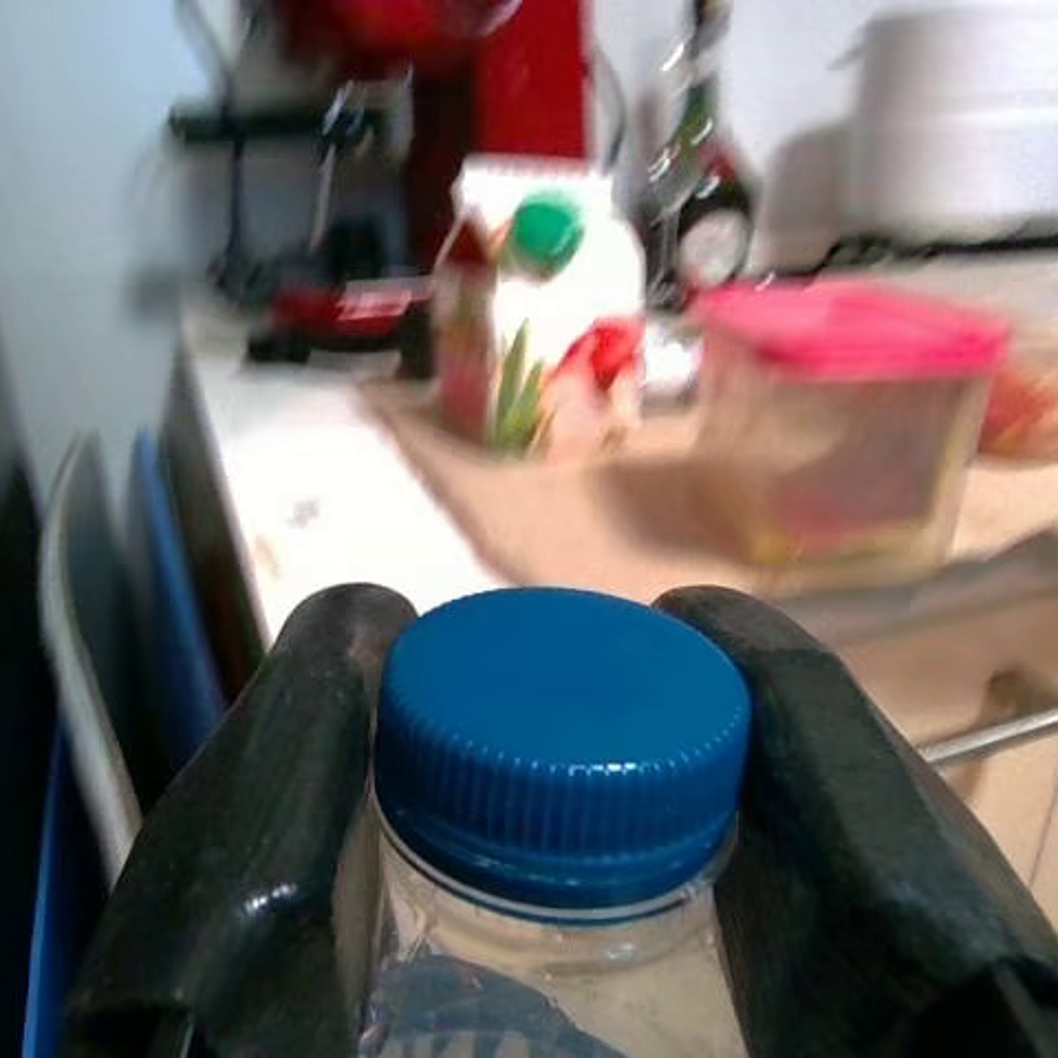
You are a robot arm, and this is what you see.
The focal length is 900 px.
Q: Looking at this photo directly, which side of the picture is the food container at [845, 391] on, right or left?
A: Right.
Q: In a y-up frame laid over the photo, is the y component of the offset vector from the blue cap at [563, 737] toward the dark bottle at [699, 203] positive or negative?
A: Positive.
